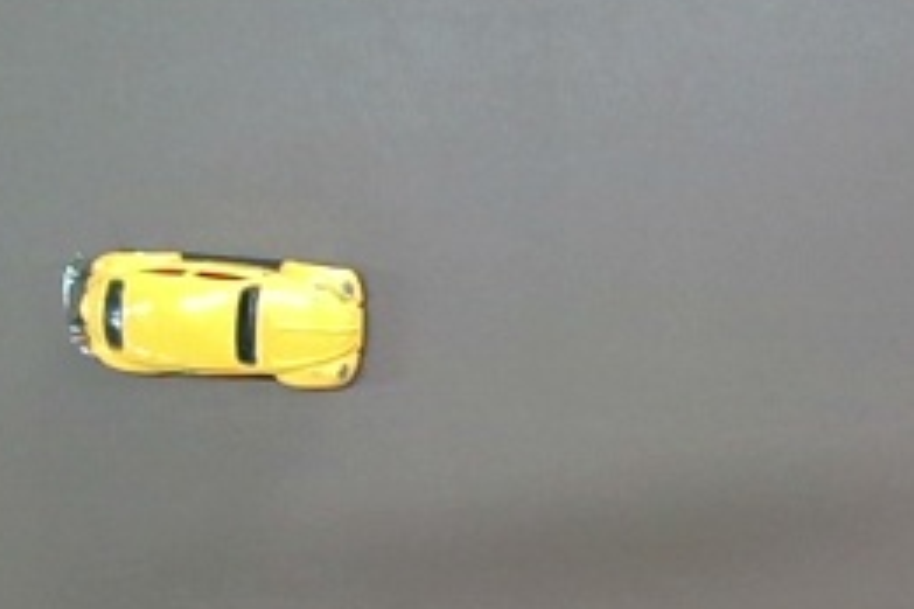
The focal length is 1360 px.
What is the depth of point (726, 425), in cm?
54.1
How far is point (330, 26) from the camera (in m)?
0.513
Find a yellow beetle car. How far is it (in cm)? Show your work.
Location: (148, 309)
Endpoints: (68, 304), (362, 329)
Size in the image = √((362 − 68)² + (329 − 304)²) = 295 px
Actual size ≈ 11.3 cm
Distance = focal length × actual size ÷ size in the image = 1360 × 11.3 ÷ 295 = 52.1 cm
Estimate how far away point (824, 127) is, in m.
0.523
